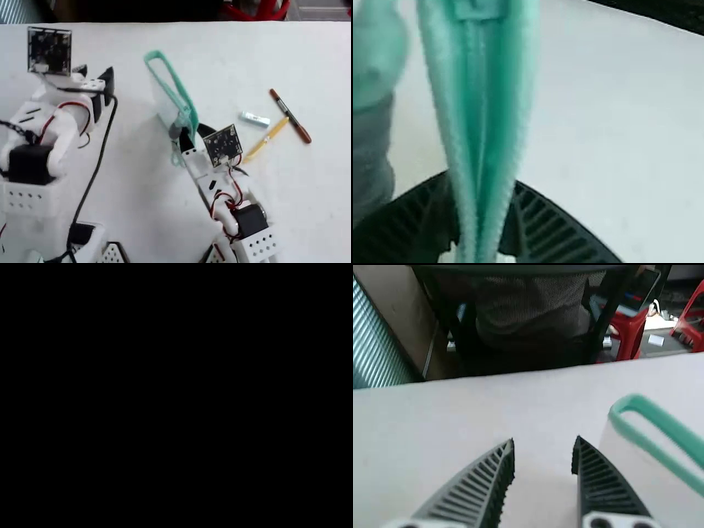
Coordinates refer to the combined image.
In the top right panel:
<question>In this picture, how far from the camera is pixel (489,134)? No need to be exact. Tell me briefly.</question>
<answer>0.11 metres, roughly.</answer>
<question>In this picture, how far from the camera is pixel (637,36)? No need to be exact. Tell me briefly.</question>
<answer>0.44 metres, roughly.</answer>
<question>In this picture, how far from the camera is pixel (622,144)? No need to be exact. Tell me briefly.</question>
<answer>0.35 metres, roughly.</answer>
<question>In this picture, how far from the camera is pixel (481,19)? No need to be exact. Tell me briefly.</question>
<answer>0.10 metres, roughly.</answer>
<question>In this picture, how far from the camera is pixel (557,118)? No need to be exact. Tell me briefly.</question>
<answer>0.36 metres, roughly.</answer>
